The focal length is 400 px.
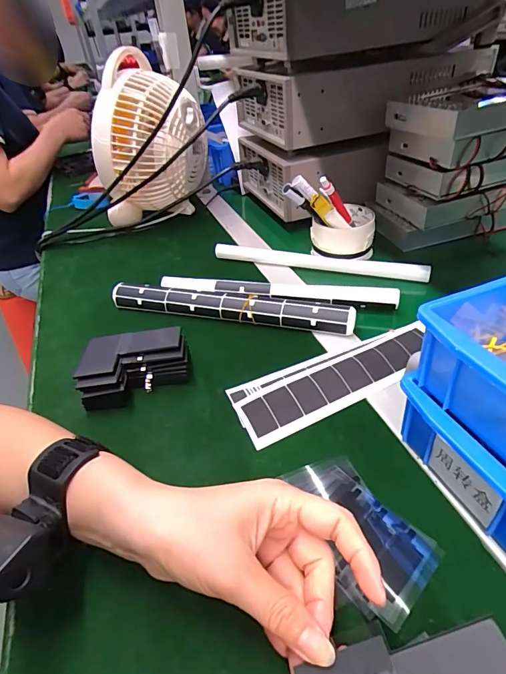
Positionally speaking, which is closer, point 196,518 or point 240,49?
point 196,518

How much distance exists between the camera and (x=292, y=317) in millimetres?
435

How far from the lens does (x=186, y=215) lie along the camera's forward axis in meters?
0.732

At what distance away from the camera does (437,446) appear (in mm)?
281

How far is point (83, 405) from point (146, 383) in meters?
0.062

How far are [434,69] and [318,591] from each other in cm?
68.4

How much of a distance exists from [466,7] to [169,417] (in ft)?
2.181

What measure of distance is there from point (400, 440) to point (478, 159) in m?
0.402

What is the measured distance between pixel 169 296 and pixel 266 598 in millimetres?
355

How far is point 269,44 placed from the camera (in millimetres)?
538

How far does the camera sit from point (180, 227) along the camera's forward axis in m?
0.703

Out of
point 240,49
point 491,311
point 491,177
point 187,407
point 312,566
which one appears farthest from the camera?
point 240,49

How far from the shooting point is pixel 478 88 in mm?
561

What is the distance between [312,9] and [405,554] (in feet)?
1.864

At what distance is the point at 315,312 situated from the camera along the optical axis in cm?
43.1

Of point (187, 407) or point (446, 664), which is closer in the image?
point (446, 664)

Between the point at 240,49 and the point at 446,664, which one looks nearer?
the point at 446,664

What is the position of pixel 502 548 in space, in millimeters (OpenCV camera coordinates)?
(158, 134, 251)

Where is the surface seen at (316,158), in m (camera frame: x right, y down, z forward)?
(0.094, -0.266, 0.591)

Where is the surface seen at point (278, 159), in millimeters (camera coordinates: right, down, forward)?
(39, -270, 603)

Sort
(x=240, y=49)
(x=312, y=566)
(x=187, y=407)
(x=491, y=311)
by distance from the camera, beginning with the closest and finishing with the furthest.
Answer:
(x=312, y=566)
(x=491, y=311)
(x=187, y=407)
(x=240, y=49)

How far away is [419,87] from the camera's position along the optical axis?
59.3 cm

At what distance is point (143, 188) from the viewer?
24.67 inches
